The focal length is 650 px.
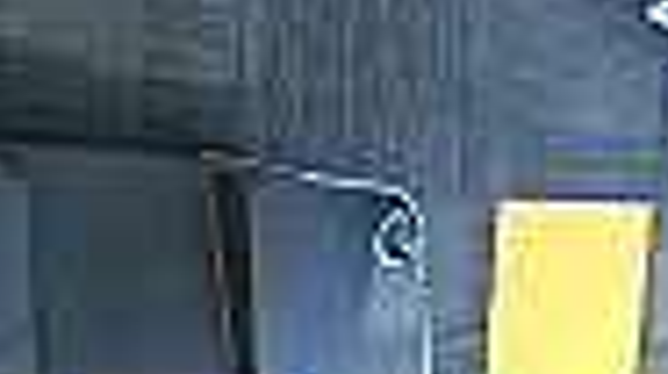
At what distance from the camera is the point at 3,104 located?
2.188ft

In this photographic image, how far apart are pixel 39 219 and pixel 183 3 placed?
440mm

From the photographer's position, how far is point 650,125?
1.80 meters

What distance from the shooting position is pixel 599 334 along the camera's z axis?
5.403ft

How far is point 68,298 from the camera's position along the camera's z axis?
47.2 cm

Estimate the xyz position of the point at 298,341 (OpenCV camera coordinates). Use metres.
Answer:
(-0.033, 0.142, 0.585)

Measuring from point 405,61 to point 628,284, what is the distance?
3.180 feet

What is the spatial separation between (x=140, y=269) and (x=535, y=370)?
1154 mm

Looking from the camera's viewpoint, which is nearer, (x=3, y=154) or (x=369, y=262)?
(x=3, y=154)

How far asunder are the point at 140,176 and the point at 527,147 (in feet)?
3.39

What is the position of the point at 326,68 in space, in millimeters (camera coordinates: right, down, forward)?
(-15, -177, 1011)

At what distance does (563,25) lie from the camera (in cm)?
148.4

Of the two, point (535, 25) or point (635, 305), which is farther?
point (635, 305)

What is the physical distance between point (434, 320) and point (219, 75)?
0.62m

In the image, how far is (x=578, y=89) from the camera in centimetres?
154.1

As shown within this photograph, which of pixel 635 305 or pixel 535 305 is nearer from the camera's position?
pixel 535 305

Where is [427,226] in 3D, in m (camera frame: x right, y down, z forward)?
(0.160, 0.072, 1.182)

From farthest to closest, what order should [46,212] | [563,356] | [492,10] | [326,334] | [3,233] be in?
[563,356]
[492,10]
[326,334]
[46,212]
[3,233]

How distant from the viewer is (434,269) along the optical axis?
120.3 centimetres

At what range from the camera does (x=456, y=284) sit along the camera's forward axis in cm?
125.6

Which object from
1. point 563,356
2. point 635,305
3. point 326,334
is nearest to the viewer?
point 326,334

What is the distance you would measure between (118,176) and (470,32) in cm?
88.2

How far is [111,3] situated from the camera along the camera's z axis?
75.8 centimetres
